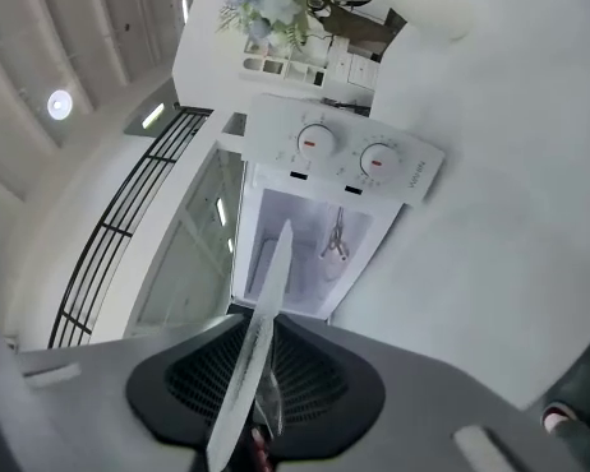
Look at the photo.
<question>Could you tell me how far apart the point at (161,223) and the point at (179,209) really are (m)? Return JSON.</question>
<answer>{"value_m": 0.33}</answer>
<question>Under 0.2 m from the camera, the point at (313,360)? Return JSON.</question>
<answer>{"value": true}</answer>
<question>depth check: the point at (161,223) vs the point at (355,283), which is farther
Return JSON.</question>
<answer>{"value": "point at (161,223)"}</answer>
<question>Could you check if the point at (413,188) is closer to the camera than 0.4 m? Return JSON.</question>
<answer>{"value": true}</answer>
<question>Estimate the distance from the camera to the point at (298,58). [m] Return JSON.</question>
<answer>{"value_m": 1.87}</answer>
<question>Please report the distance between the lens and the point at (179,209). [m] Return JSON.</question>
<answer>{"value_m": 2.38}</answer>
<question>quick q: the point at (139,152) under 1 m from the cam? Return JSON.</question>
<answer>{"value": false}</answer>
